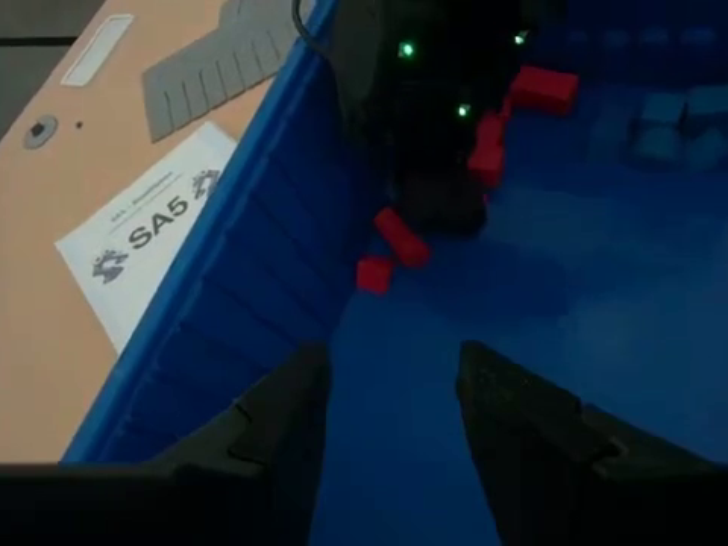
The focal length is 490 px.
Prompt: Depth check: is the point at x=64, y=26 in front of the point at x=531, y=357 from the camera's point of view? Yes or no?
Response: No.

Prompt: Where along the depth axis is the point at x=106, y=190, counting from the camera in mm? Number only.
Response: 718

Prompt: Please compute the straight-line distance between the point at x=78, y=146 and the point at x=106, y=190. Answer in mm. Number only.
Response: 152

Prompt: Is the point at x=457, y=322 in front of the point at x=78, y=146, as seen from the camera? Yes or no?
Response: Yes.

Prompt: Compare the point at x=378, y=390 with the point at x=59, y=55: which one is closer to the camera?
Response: point at x=378, y=390

